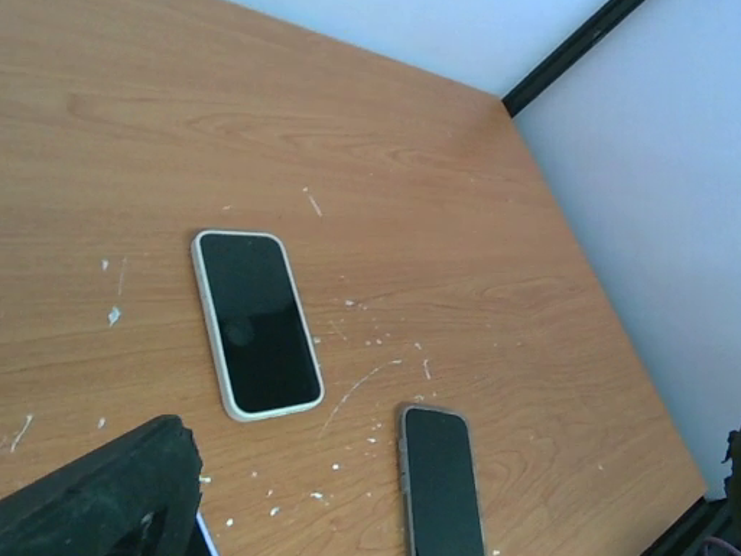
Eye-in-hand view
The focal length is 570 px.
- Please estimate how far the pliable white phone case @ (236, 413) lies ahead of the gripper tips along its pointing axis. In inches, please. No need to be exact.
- Roughly 9 inches.
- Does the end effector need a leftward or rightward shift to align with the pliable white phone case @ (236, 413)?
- My answer: left.
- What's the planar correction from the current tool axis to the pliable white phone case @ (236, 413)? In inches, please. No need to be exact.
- Move 6 inches left and 8 inches down.
